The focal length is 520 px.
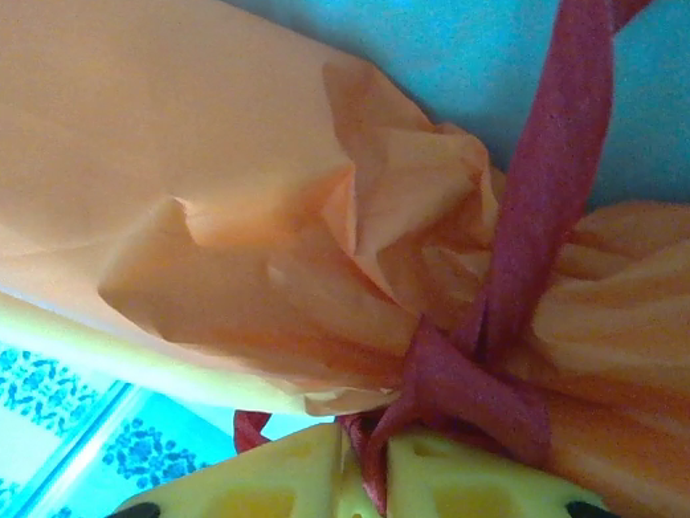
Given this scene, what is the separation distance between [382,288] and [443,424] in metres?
0.023

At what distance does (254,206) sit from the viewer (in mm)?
79

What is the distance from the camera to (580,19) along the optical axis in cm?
6.6

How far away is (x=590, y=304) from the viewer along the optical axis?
0.076 meters

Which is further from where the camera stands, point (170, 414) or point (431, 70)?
point (170, 414)

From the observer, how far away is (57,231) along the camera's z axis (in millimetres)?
78

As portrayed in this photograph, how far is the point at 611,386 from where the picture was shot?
7.1 cm

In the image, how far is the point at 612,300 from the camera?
0.074 metres

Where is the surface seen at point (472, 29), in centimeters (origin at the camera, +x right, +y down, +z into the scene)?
(2.1, -3.9, 8.6)

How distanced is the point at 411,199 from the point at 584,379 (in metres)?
0.037

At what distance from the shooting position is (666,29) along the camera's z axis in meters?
0.070

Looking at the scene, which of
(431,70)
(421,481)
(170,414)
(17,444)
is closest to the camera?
(421,481)

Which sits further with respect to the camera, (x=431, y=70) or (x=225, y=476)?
(x=431, y=70)

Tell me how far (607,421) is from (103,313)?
7.5cm

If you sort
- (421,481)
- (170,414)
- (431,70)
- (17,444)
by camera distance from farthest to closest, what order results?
(170,414) > (17,444) > (431,70) > (421,481)

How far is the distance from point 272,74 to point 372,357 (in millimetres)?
50

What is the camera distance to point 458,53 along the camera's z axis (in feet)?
0.299

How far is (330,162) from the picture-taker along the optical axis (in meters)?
0.081

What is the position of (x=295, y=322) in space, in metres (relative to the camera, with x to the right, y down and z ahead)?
(-0.008, 0.010, 0.085)

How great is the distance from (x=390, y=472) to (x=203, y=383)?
4.6 cm

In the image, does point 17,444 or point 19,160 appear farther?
point 17,444

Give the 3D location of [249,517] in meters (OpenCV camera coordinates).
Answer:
(-0.013, 0.035, 0.072)

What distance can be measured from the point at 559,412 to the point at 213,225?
0.192 ft
